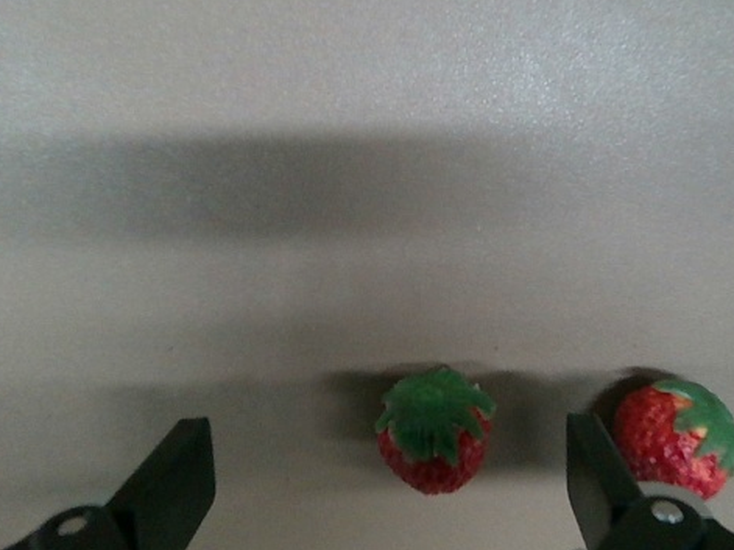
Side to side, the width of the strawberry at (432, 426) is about 0.031 m.
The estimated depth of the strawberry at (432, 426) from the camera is 0.154 m.
